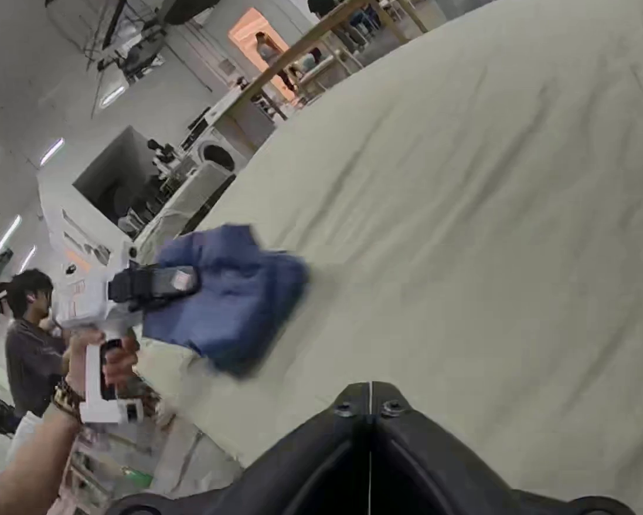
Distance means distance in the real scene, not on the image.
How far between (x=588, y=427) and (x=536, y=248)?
0.112 metres

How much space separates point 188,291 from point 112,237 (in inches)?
275.46

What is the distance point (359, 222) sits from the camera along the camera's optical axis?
34.9 cm

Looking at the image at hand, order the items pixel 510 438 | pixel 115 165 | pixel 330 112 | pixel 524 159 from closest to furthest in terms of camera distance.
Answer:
pixel 510 438 → pixel 524 159 → pixel 330 112 → pixel 115 165

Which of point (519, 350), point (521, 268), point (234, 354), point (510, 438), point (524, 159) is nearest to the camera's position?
point (510, 438)

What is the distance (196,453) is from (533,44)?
163.0cm

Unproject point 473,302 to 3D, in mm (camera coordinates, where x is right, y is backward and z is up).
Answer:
(93, -189, -28)

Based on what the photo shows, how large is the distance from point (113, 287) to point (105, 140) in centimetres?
749.0

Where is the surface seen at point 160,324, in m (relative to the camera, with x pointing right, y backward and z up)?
(-0.203, -0.385, -0.084)

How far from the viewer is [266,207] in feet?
2.116

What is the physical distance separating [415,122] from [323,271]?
253 mm

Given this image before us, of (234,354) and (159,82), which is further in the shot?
(159,82)

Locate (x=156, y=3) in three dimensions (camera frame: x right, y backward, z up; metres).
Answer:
(-4.063, -5.630, 5.692)

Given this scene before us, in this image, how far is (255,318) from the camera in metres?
0.328

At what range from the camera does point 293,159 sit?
771 millimetres

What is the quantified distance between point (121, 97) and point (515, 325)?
27.643ft

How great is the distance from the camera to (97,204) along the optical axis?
6.072m

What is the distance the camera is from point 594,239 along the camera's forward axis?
0.483 feet

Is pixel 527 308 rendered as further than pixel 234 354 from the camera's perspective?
No

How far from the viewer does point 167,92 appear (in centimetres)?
676.8

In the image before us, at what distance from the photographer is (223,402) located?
0.321 metres

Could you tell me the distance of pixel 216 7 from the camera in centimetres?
609.8
